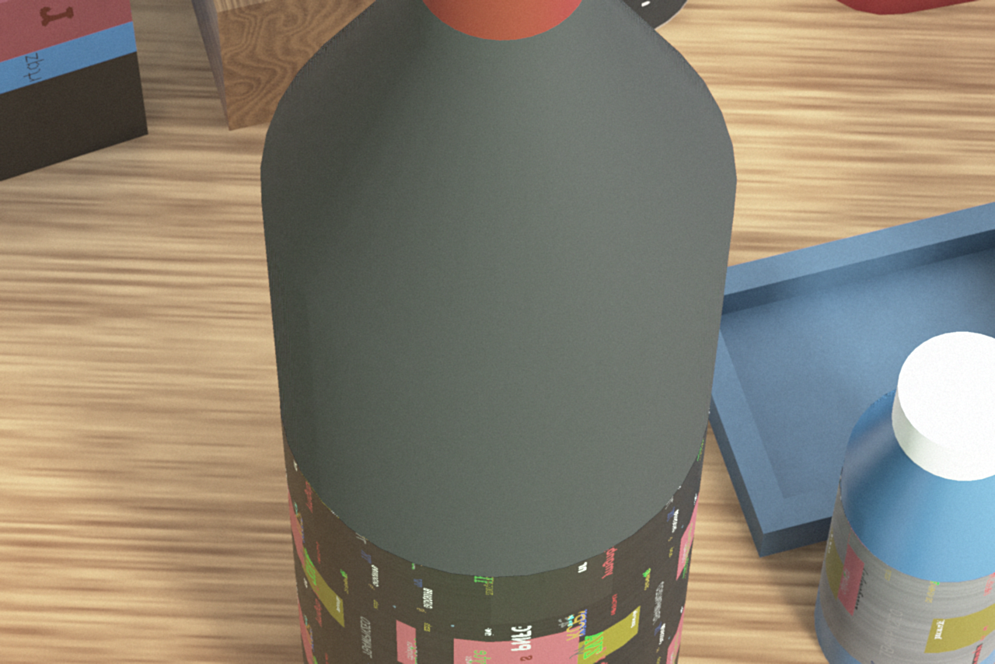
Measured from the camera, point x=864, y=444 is 76.6 cm away.
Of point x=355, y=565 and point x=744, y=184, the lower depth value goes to point x=355, y=565.
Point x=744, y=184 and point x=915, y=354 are 16.7 cm apart.
